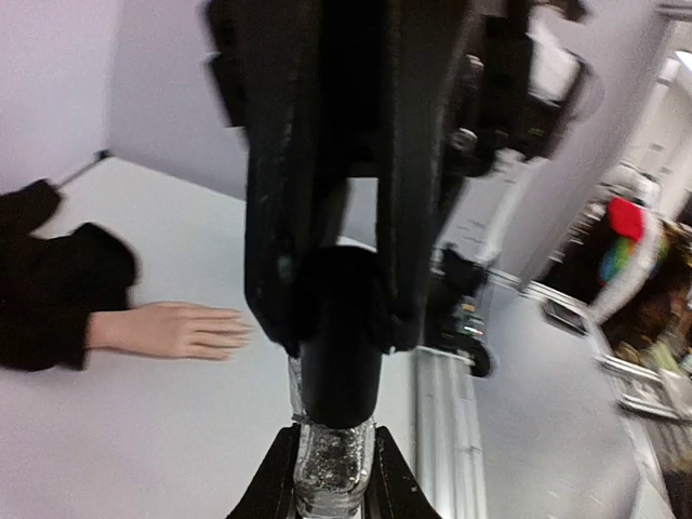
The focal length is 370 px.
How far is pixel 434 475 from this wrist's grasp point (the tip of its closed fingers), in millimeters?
382

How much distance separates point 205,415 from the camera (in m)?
0.37

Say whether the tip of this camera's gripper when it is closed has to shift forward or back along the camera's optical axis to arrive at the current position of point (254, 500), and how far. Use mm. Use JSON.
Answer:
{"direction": "back", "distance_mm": 36}

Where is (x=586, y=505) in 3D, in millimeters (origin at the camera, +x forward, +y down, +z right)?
(379, 387, 382)

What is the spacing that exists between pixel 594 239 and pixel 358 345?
1.64 meters

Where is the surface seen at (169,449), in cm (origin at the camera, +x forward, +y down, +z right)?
(32.3, 20.7, -17.6)

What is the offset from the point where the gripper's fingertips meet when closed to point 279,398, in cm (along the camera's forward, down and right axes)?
(32.8, 12.6, -7.0)

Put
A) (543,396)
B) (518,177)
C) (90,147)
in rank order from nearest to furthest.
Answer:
(518,177) → (543,396) → (90,147)

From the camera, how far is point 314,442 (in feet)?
0.25

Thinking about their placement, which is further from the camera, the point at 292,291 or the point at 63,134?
the point at 63,134

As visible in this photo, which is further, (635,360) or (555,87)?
(635,360)

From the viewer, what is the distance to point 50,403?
0.30 meters

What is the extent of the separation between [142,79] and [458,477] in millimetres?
901

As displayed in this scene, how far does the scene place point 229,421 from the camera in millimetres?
376

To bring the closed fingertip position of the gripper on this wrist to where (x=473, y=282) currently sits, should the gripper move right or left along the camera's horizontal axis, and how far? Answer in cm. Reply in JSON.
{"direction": "right", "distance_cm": 21.0}

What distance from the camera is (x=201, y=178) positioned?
0.76 m

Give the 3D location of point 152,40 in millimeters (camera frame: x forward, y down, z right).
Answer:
(603, -433, -376)

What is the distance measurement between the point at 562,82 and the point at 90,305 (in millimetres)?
590

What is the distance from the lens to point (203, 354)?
1.383ft

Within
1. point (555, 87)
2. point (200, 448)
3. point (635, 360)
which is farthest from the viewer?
point (635, 360)

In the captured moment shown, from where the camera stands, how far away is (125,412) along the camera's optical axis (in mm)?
334

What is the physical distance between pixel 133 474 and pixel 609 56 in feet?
3.21

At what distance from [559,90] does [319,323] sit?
374mm

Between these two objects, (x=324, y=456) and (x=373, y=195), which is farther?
(x=373, y=195)

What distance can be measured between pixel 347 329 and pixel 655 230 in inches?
60.47

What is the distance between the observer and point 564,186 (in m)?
0.68

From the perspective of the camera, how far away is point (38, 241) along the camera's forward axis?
402 mm
